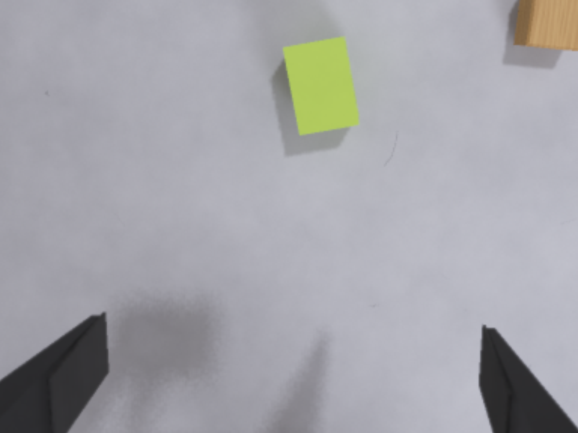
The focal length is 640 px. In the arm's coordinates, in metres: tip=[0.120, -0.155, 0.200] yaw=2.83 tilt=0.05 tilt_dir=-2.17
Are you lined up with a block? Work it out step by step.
Block: pixel (321, 84)
Where the gripper would land: (326, 178)
Gap right in the picture ~ -0.002 m
Gap up in the picture ~ 0.057 m
Picture right, in the arm's axes = (cos(yaw), sin(yaw)) = (cos(2.83), sin(2.83)) = (-0.952, 0.307)
Picture up, in the arm's axes = (-sin(yaw), cos(yaw)) = (-0.307, -0.952)
Move = gap right * picture right + gap up * picture up = -0.002 * (-0.952, 0.307) + 0.057 * (-0.307, -0.952) = (-0.016, -0.055) m
New position = tip + move = (0.120, -0.155) + (-0.016, -0.055) = (0.104, -0.210) m
Length of the move = sqrt((-0.016)**2 + (-0.055)**2) = 0.057 m
Lined up (within 0.02 m)? 0.057 >= 0.02, so no
